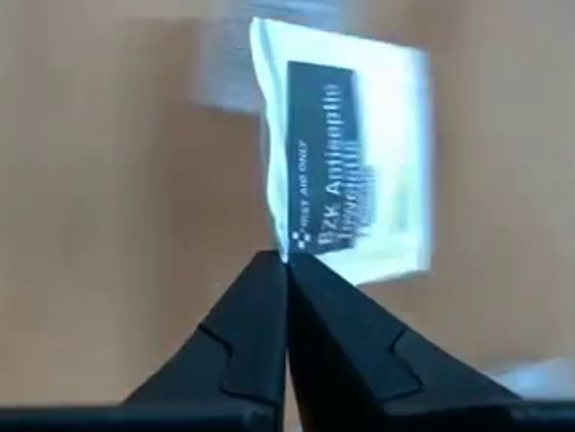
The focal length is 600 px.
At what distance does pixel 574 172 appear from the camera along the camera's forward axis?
156 millimetres

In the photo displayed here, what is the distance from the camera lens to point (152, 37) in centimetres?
17.0

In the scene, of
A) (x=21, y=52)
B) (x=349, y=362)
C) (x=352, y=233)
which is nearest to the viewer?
(x=349, y=362)

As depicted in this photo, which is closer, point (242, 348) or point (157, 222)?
point (242, 348)

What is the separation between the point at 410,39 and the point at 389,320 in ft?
0.34

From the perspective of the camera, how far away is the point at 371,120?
128 mm

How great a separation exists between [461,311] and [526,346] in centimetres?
1.7

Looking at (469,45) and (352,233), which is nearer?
(352,233)

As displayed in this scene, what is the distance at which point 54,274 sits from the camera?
178mm

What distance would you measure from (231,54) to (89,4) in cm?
4.8

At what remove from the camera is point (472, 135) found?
159 millimetres

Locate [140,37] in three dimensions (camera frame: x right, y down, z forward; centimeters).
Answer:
(-4.3, -5.3, 17.1)

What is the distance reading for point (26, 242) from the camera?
179mm

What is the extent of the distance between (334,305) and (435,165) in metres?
0.09

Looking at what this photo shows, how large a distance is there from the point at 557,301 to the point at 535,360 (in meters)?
0.02

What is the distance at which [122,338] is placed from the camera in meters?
0.17

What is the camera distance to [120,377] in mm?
176

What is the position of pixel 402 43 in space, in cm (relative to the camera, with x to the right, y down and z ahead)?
(3.1, -4.6, 16.0)

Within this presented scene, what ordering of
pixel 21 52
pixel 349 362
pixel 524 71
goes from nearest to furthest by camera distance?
pixel 349 362, pixel 524 71, pixel 21 52

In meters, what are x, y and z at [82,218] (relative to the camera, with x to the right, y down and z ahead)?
(-0.062, 0.001, 0.176)

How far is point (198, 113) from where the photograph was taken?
0.17 meters

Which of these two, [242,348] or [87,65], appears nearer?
[242,348]
